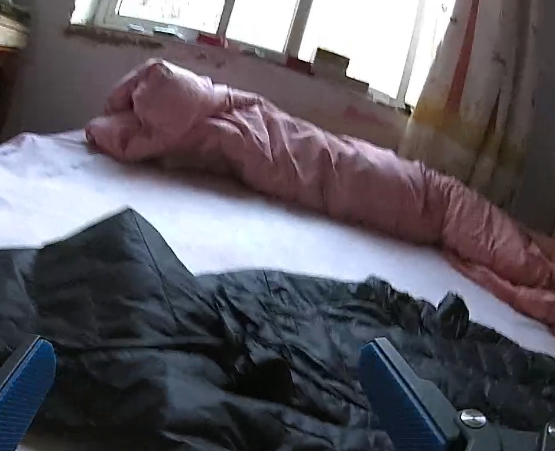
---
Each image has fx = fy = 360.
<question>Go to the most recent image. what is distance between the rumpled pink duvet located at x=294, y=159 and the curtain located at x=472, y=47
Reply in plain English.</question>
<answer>Best guess: 787 millimetres.</answer>
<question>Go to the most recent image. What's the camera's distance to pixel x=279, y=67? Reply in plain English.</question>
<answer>About 1105 millimetres from the camera.</answer>
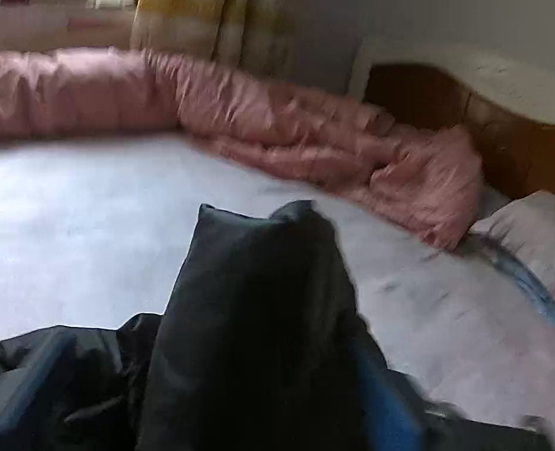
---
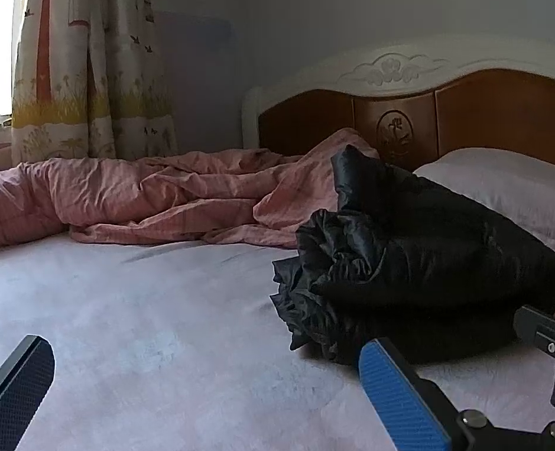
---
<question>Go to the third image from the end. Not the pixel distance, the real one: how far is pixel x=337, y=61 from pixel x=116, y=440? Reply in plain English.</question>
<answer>They're about 1240 millimetres apart.</answer>
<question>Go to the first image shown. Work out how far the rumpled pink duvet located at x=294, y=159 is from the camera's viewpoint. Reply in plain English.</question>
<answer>Its depth is about 850 millimetres.</answer>
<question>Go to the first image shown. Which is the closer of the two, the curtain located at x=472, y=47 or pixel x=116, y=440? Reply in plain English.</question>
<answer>Pixel x=116, y=440, it seems.</answer>
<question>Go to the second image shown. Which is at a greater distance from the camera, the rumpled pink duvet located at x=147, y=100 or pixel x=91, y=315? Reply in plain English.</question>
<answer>The rumpled pink duvet located at x=147, y=100 is deeper.</answer>
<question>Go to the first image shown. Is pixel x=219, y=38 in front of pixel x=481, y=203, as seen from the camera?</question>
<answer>No.</answer>
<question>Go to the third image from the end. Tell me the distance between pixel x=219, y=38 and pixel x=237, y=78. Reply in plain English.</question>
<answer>It comes to 206 millimetres.</answer>
